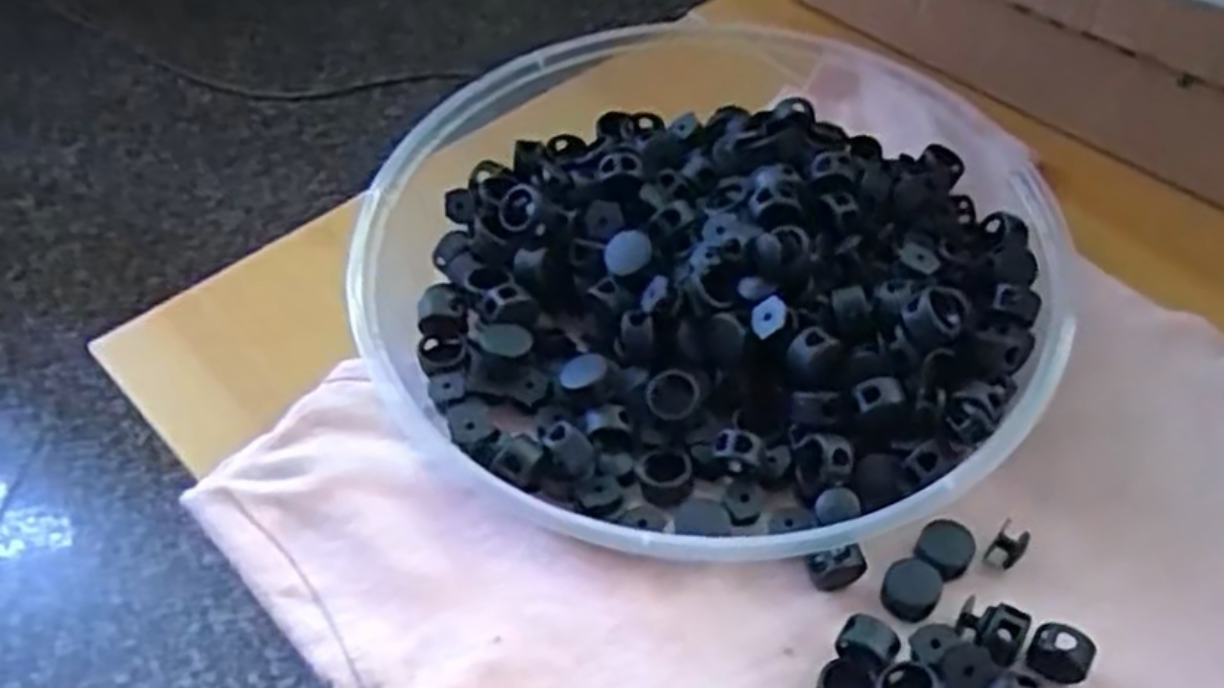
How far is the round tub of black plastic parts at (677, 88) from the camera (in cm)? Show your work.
Endpoints: (346, 288), (1076, 288)
Real span ≈ 25.5 cm
Apparent span = 1076 − 346 = 730 px
Focal length ≈ 1000 px
Depth = focal length × real span / apparent span = 1000 × 25.5 / 730 = 34.9 cm
